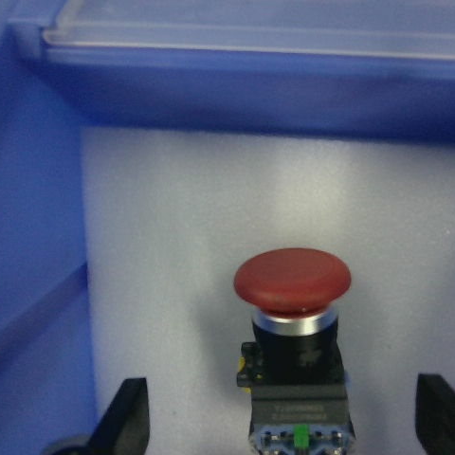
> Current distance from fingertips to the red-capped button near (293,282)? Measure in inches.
My estimate: 1.7 in.
